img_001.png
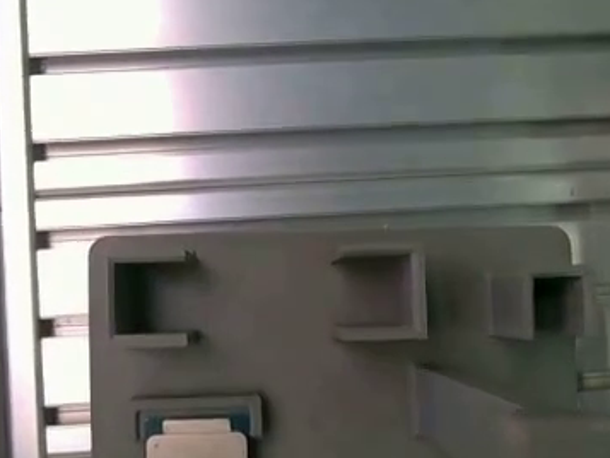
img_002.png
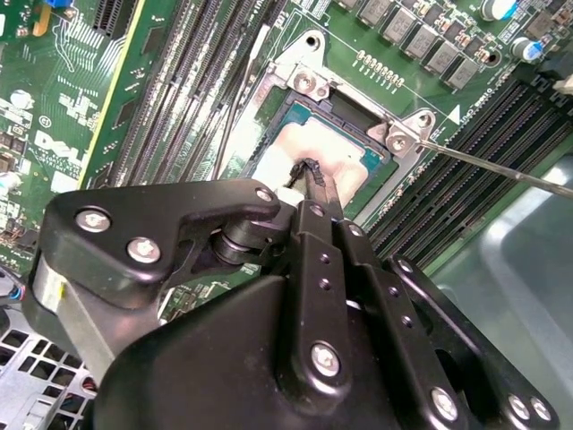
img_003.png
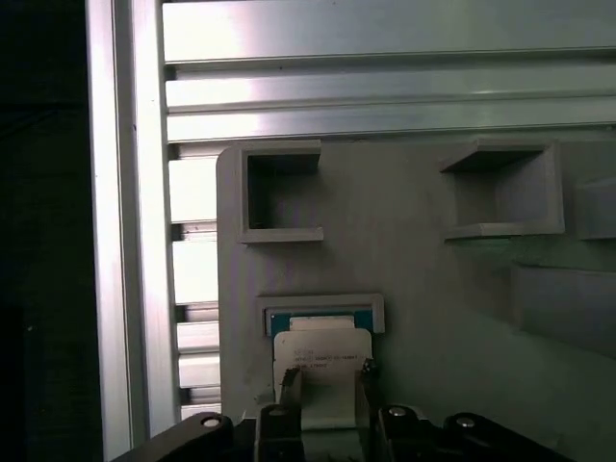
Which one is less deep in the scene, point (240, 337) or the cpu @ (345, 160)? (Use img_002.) point (240, 337)
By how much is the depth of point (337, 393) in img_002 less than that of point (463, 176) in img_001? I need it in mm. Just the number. 258
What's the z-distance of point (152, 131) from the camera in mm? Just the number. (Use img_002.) 152
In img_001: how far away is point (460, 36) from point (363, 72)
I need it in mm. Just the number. 49
